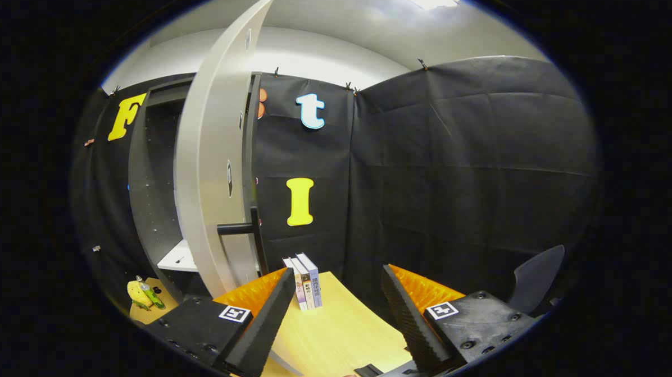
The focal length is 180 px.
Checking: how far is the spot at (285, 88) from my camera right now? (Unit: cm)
94.0 cm
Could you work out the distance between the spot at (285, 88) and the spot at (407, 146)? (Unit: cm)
82.1 cm
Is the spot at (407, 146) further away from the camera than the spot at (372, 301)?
no
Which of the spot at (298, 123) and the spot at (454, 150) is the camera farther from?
the spot at (298, 123)
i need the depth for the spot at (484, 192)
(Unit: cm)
56.3 cm
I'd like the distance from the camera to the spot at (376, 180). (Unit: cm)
107.0 cm
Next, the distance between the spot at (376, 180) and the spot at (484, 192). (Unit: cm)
62.2 cm
